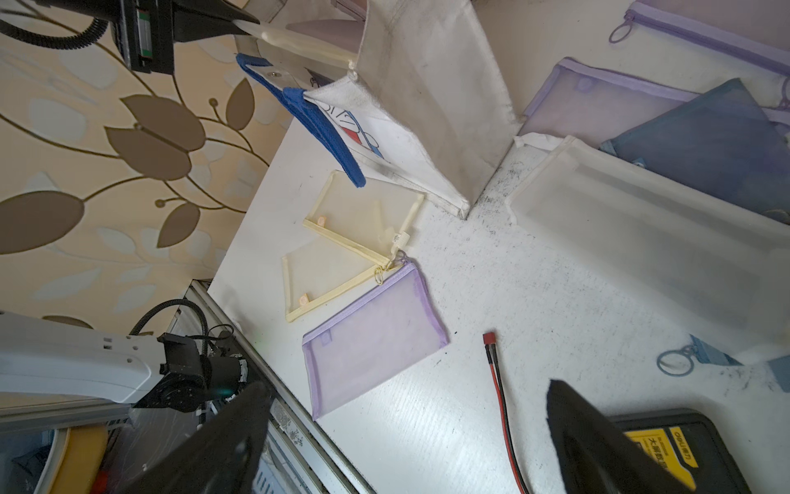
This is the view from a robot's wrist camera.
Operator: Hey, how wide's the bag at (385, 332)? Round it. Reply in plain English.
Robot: From the image, the width of the bag at (385, 332) is estimated at 5 inches.
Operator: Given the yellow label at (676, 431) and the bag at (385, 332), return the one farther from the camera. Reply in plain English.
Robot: Measured from the camera, the farther of the yellow label at (676, 431) and the bag at (385, 332) is the bag.
